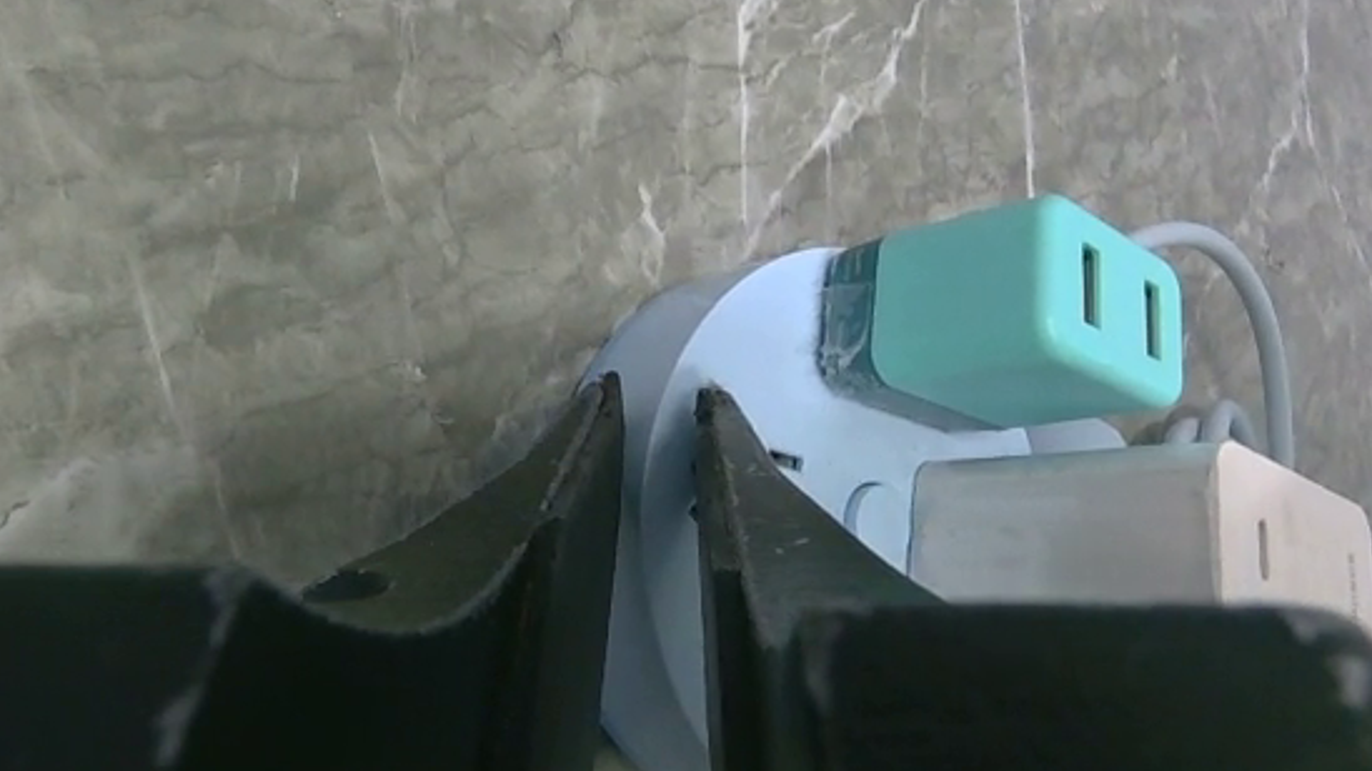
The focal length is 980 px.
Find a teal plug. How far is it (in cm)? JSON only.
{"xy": [1020, 311], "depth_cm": 14.0}
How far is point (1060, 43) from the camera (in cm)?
30.1
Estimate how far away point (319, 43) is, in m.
0.156
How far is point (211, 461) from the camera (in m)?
0.135
